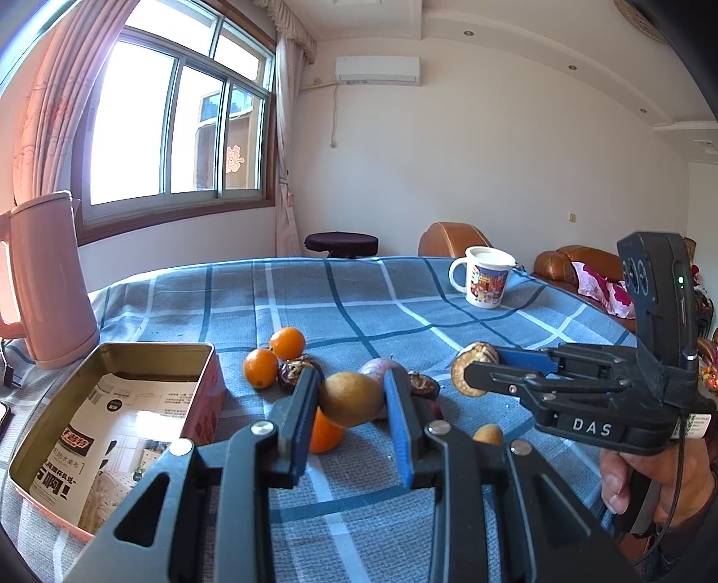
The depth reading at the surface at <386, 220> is 2.46 m.
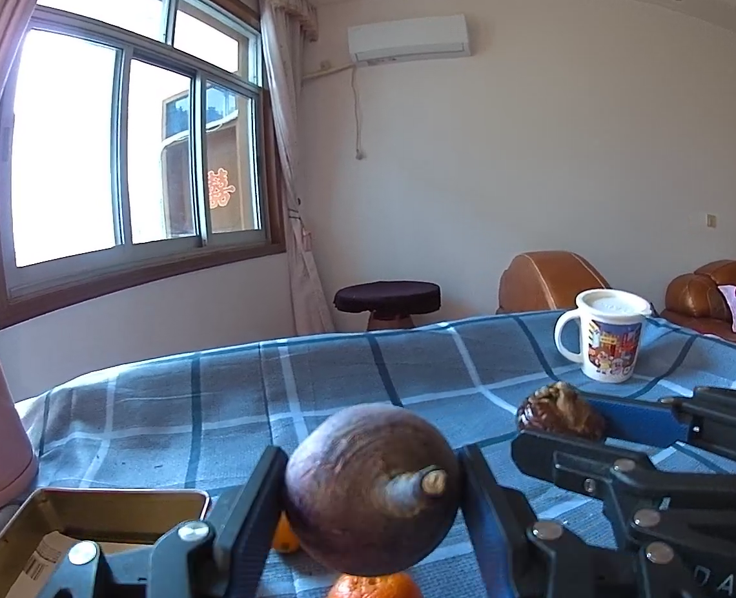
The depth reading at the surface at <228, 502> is 0.08 m.
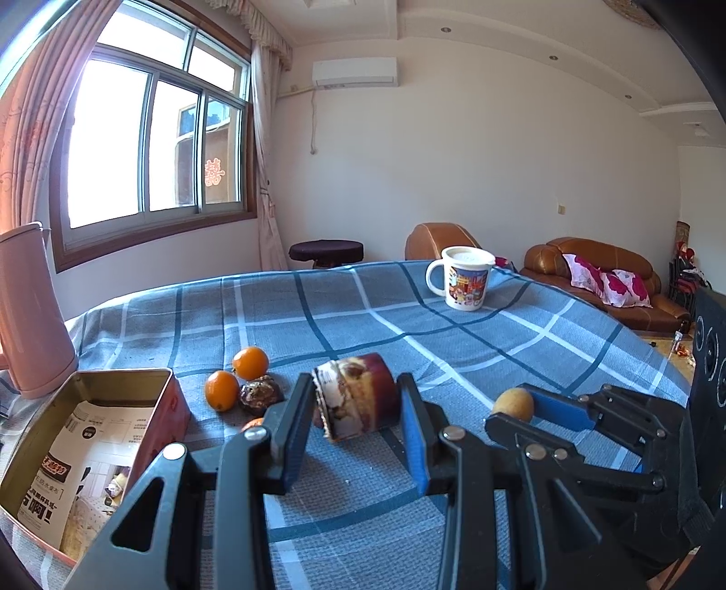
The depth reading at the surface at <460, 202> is 2.28 m.
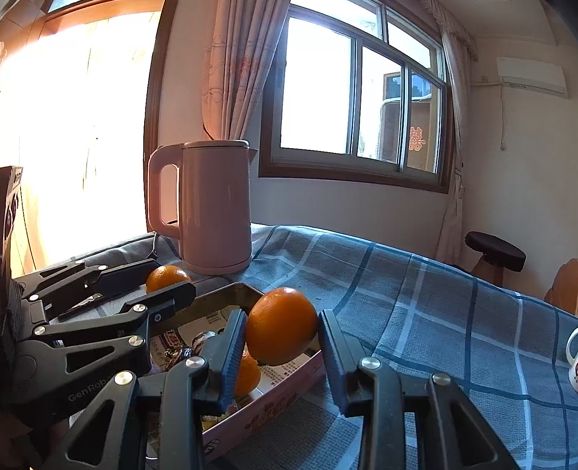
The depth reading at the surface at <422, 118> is 1.73 m.
